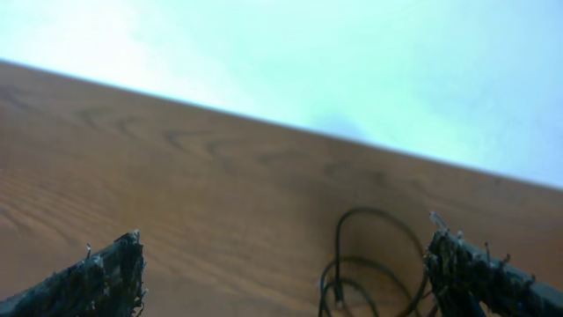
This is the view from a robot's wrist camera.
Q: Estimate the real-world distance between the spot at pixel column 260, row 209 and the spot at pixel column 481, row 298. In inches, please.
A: Around 17.0 inches.
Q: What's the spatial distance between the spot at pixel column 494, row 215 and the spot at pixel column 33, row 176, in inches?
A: About 32.7 inches, straight-line.
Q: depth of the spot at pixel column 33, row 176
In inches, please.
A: Roughly 19.8 inches from the viewpoint.
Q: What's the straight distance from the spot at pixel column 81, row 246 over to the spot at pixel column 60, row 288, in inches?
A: Around 18.2 inches.
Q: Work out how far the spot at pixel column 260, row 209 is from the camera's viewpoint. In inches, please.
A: Close to 19.4 inches.
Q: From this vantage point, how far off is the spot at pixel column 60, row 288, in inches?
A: Roughly 2.4 inches.
